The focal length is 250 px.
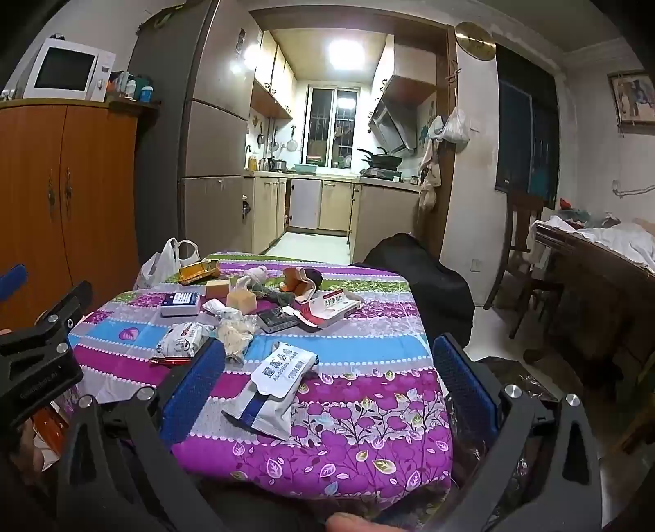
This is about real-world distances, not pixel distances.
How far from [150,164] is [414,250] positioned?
5.017ft

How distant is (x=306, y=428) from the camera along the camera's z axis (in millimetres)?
221

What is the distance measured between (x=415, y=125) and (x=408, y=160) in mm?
377

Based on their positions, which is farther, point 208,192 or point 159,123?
point 208,192

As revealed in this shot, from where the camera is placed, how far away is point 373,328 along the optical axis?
0.412m

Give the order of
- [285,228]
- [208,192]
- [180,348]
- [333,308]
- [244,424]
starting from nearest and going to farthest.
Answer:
[244,424] → [180,348] → [333,308] → [208,192] → [285,228]

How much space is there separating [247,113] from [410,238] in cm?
131.1

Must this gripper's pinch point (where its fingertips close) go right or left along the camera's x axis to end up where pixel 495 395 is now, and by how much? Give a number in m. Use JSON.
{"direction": "right", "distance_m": 0.054}

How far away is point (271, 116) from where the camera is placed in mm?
2980

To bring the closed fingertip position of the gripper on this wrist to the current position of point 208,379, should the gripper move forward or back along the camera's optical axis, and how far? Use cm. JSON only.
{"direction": "back", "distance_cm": 3.6}

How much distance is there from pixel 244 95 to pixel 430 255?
1.477 m

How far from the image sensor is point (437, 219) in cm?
154.8

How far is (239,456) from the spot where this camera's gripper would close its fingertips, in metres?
0.169

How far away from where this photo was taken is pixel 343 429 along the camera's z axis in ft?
0.732

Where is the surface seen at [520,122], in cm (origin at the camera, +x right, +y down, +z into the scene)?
(143.9, -111.2, 123.3)

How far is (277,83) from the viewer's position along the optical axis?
2160mm

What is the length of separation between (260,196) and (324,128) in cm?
209.6

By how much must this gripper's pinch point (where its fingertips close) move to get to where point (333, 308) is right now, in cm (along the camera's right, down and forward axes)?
(0.6, 3.1, 31.0)

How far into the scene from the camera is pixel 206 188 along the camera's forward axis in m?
1.010

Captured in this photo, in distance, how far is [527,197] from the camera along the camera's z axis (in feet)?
4.374

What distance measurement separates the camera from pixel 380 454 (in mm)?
192

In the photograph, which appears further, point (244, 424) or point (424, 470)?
point (244, 424)

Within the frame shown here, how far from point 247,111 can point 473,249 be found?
1.684 metres

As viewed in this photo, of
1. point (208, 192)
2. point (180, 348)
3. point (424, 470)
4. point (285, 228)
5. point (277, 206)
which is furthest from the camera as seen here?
point (285, 228)

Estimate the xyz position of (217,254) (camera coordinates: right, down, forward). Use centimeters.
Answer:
(-34.3, -4.7, 71.6)

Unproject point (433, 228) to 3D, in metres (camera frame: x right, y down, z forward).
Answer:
(0.704, -0.284, 1.600)

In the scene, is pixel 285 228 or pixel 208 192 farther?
pixel 285 228
